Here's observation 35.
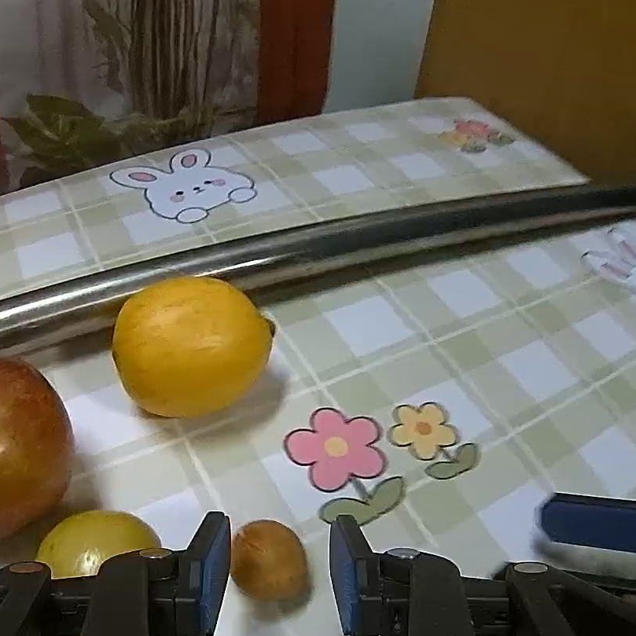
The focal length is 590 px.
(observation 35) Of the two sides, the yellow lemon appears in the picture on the left.
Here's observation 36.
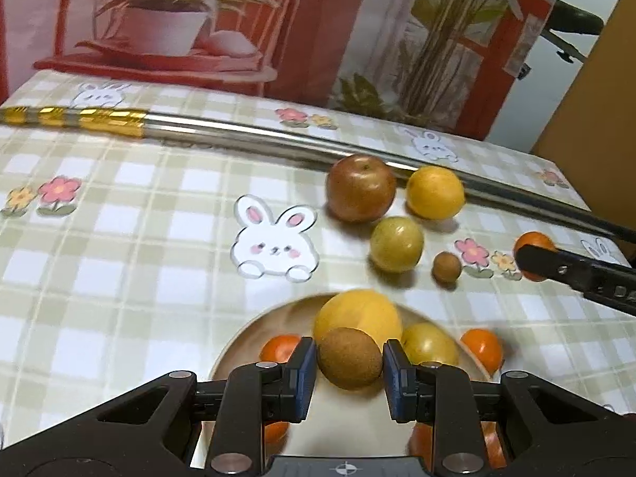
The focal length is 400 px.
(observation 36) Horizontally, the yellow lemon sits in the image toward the right.
